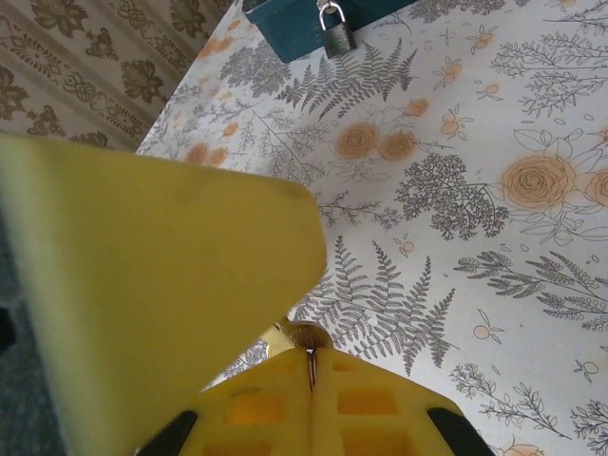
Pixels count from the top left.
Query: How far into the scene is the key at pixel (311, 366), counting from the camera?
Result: The distance from the camera to the key at pixel (311, 366) comes out to 3 in.
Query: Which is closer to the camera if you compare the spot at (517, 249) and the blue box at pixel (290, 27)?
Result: In the comparison between the spot at (517, 249) and the blue box at pixel (290, 27), the closer to the camera is the spot at (517, 249).
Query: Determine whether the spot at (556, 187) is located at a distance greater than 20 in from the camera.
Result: No
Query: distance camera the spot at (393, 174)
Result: The distance between the lens and the spot at (393, 174) is 12 in.
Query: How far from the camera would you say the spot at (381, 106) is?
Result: The spot at (381, 106) sits 13 in from the camera.
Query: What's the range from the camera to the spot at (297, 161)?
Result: Seen from the camera, the spot at (297, 161) lies at a depth of 14 in.
